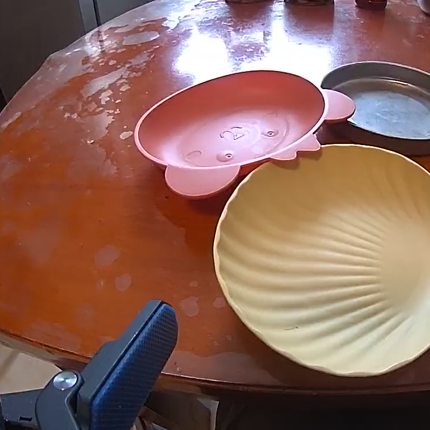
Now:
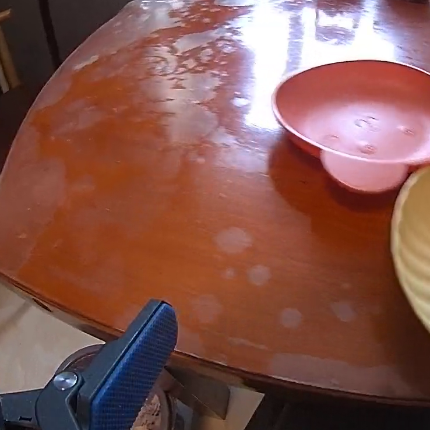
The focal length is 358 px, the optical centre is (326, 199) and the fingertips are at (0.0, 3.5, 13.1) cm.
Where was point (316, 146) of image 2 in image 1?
[163, 163]
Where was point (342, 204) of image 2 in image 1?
[199, 211]
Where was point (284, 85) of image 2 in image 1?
[152, 113]
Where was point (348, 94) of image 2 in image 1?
[216, 109]
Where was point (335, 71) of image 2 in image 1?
[201, 91]
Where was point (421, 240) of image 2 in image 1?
[260, 234]
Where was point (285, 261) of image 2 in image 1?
[145, 269]
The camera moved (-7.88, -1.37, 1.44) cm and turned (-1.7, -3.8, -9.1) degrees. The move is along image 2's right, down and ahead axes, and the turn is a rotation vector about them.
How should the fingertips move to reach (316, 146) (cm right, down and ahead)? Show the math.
In image 1: (163, 163)
Lens distortion: too large to triangulate
Depth by eye ≈ 20.3 cm
Right of the camera = (x - centre x) × depth / focal length = (316 - 326) × 20.3 / 358 = -0.6 cm
Down from the camera = (y - centre y) × depth / focal length = (146 - 199) × 20.3 / 358 = -3.0 cm
From the fingertips = (right, down, depth) - fingertips = (-0.6, -3.0, 20.3) - (0.0, 3.5, 13.1) = (-0.6, -6.5, 7.2) cm
Would closing now pinch that exact spot? no
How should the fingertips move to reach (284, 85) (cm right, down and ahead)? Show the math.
In image 1: (152, 113)
Lens distortion: too large to triangulate
Depth by eye ≈ 25.1 cm
Right of the camera ≈ -3.1 cm
Down from the camera ≈ -8.3 cm
From the fingertips = (right, down, depth) - fingertips = (-3.1, -8.3, 25.1) - (0.0, 3.5, 13.1) = (-3.1, -11.8, 12.0) cm
Would closing now pinch that exact spot? no
